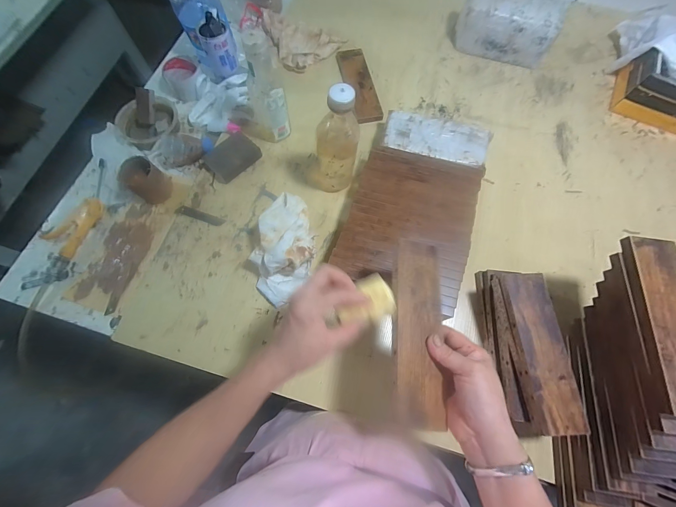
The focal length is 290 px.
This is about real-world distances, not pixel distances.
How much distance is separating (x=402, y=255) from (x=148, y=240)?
49.7 centimetres

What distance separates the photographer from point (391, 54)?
71.5 cm

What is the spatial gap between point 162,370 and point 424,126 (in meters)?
1.31

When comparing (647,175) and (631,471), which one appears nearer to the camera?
(631,471)

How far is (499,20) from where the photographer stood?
65.3cm

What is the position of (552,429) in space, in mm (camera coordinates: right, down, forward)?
(278, 228, 375)

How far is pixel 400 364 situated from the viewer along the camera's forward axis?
0.32 metres

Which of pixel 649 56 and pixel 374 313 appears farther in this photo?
pixel 649 56

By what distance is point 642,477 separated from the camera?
1.170 feet

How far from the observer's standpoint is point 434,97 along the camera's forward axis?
688 mm

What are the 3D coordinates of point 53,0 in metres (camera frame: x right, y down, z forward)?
(-0.812, -0.721, 0.824)

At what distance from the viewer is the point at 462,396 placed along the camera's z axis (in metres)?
0.30

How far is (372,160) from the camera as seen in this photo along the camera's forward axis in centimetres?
54.6

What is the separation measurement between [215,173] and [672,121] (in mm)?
1011

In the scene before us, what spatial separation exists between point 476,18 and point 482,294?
0.64 meters

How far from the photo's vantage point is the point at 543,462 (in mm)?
449

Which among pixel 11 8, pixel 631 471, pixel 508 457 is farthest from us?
pixel 11 8

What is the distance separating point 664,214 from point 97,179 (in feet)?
3.88

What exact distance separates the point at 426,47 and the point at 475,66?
0.438 ft

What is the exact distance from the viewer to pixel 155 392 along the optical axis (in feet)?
3.89

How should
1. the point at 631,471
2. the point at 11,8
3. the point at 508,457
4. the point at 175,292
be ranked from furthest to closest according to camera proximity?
the point at 11,8 → the point at 175,292 → the point at 631,471 → the point at 508,457

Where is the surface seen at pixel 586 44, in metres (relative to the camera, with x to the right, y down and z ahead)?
(0.642, -0.538, 0.745)

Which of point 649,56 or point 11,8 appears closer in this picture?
point 649,56
